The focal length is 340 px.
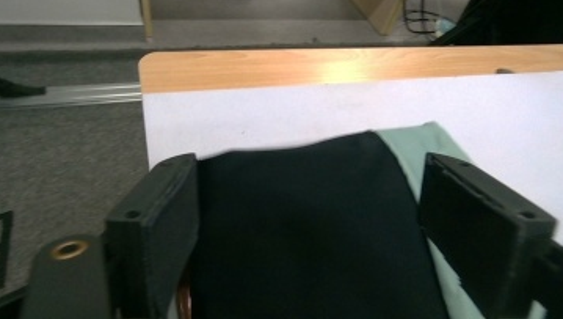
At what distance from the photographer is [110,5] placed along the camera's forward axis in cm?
120.4

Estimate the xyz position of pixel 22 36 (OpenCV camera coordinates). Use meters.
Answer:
(-0.920, -0.435, 1.172)

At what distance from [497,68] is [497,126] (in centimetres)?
19.4

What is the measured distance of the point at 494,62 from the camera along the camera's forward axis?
22.36 inches

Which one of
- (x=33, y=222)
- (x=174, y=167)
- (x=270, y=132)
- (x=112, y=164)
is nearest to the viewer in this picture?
(x=174, y=167)

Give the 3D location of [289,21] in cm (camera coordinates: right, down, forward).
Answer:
(3.7, -67.6, 165.7)

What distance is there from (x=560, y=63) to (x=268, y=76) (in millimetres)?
553

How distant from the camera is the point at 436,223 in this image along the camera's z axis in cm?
9.6

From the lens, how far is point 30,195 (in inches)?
34.59

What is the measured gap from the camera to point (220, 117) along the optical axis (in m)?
0.33

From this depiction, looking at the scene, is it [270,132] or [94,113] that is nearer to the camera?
[270,132]

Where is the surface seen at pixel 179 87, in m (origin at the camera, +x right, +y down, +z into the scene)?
(-0.115, -0.081, 0.379)

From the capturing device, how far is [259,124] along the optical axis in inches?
13.31

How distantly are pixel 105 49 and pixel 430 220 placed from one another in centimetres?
144.2

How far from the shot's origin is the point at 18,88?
102.9 cm

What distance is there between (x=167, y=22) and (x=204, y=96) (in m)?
1.29

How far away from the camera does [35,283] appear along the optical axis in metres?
0.06

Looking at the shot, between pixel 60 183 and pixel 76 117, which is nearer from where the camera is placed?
pixel 60 183

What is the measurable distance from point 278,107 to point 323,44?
4.414 ft

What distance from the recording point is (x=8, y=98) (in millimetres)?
1041

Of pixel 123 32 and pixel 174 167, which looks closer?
pixel 174 167

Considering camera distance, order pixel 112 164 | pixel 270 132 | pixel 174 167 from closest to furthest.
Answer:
1. pixel 174 167
2. pixel 270 132
3. pixel 112 164

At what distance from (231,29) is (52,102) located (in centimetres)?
79.2
